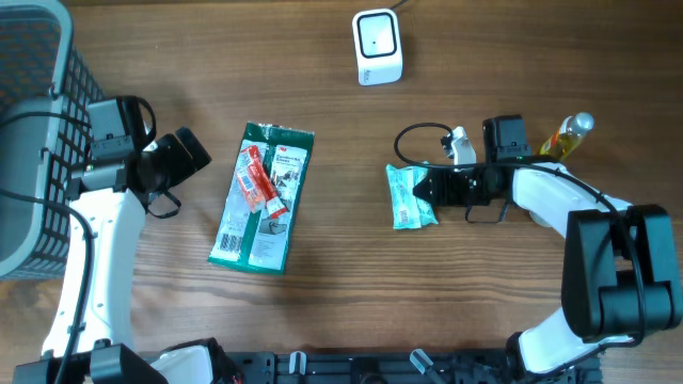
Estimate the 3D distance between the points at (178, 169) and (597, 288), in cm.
55.7
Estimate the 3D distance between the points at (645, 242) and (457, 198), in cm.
34.5
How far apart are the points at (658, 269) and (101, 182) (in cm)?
56.8
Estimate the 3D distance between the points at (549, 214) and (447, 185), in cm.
23.7
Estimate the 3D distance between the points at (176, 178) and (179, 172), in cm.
1.1
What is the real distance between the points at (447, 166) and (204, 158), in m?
0.39
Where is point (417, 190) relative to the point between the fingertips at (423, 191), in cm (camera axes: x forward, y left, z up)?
-2.1, 1.3, 0.2
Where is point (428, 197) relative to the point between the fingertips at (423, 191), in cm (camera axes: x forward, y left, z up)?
-5.1, -0.1, -1.1
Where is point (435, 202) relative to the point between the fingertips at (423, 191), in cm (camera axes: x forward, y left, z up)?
-7.7, -0.9, -1.8
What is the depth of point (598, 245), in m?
0.47
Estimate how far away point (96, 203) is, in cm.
50.6
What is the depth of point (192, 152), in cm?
73.1
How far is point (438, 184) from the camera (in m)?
0.83
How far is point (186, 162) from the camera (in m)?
0.71
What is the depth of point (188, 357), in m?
0.63
